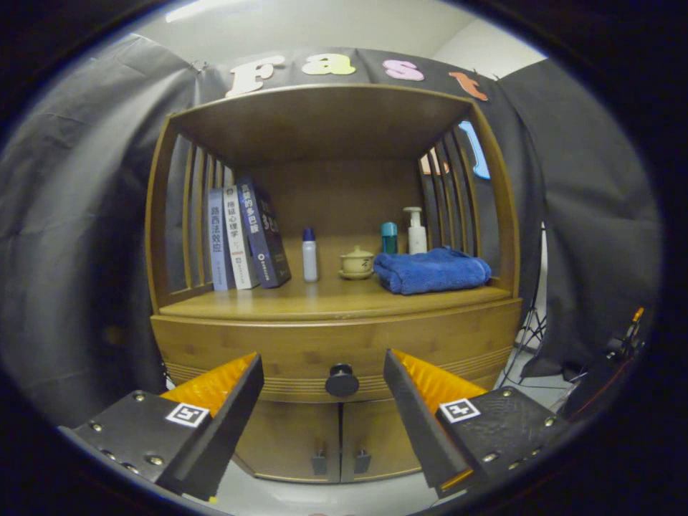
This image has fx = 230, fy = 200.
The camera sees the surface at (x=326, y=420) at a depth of 26.1cm.
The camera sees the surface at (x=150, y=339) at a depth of 53.6cm.
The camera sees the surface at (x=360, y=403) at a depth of 26.1cm.
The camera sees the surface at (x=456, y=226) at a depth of 47.6cm.
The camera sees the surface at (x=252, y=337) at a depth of 25.2cm.
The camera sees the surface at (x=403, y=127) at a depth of 42.9cm.
